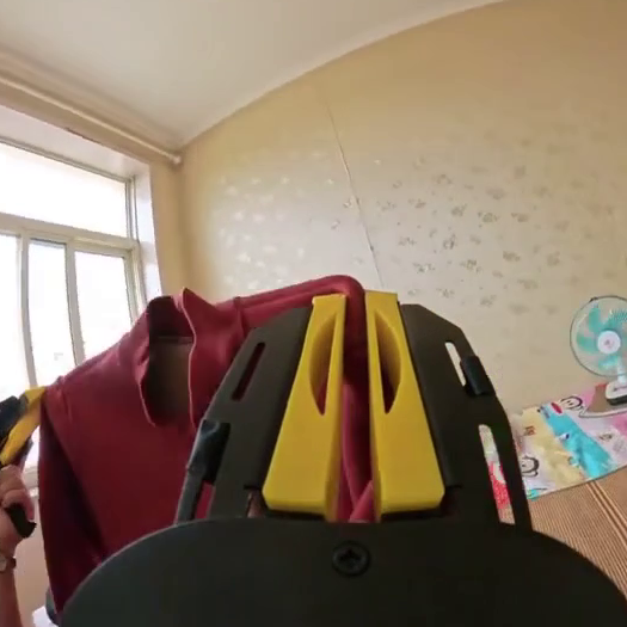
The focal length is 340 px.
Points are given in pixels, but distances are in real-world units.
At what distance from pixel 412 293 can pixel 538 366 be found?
77.2 cm

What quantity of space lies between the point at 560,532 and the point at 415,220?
1531mm

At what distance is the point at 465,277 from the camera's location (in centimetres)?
162.0

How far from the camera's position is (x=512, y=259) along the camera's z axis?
1.511 meters

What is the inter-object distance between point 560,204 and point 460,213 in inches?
21.32

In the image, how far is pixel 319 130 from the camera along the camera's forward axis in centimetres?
191.3

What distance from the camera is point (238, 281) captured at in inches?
87.65

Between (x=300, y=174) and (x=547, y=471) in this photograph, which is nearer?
(x=547, y=471)

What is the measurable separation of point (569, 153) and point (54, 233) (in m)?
3.075

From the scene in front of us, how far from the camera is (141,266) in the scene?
236.2 cm

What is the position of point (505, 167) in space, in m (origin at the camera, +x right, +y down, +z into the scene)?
(0.981, -0.755, 1.462)

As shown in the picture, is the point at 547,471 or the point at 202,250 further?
the point at 202,250

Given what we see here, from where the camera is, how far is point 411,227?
171.3 cm

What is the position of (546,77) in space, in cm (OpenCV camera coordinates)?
(123.8, -129.8, 127.7)

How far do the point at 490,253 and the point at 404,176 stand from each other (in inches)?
24.66

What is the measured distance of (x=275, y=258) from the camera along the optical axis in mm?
2090

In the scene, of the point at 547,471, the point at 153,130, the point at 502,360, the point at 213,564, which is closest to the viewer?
the point at 213,564

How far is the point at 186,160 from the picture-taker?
8.060 ft

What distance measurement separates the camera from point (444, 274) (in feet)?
5.449

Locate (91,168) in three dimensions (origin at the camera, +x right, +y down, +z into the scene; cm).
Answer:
(-179.6, -111.1, 224.4)

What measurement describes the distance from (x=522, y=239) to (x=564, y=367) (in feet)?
2.300

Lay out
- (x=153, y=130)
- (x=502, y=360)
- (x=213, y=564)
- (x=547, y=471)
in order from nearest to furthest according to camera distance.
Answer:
(x=213, y=564) → (x=547, y=471) → (x=502, y=360) → (x=153, y=130)

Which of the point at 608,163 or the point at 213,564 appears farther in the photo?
the point at 608,163
